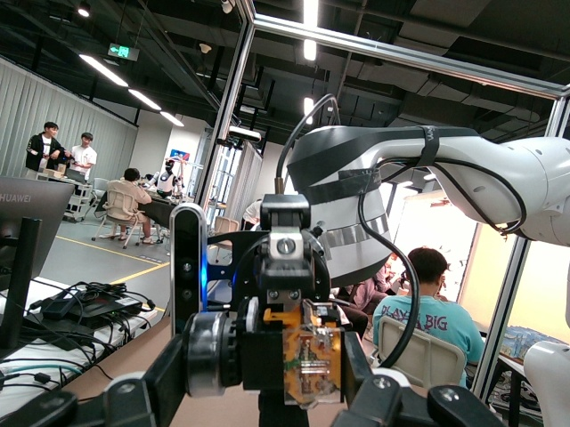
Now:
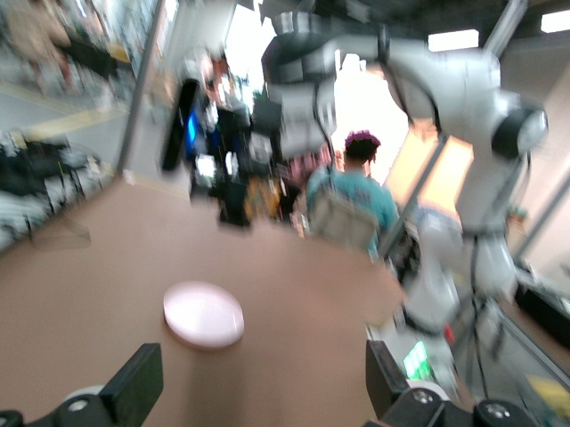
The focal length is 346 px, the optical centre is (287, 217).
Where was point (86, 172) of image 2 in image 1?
[138, 315]
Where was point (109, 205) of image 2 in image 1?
[153, 351]
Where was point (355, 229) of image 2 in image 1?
[438, 366]
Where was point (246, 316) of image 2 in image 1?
out of view
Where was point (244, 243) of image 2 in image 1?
hidden
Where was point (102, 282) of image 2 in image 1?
out of view
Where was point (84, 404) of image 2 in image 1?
on the gripper
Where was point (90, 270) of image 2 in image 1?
out of view
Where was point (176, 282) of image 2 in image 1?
out of view
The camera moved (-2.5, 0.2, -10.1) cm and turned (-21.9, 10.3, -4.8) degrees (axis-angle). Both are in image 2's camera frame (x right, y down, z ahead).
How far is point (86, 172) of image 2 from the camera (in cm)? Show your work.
Same point in image 1: (138, 315)
Lens distortion: small
Without the rotation = (138, 315) rotated by (21.9, -10.3, 4.8) degrees = (60, 166)
Parallax in x = 60 - 86 = -26 px
Pixels from centre = 60 - 287 = -227 px
Depth = (focal length * move right - pixels from centre * move ahead) / parallax = (346 * (-2.5) - (-227) * (-10.1)) / (-26) = (-865 - 2292.7) / (-26) = -3157.7 / (-26) = 121.4 cm
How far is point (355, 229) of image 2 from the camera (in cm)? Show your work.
Same point in image 1: (438, 366)
Lens distortion: small
Without the rotation = (438, 366) rotated by (21.9, -10.3, 4.8) degrees = (353, 229)
Parallax in x = 353 - 355 = -2 px, too small to triangulate
Depth by eye: about 161.6 cm
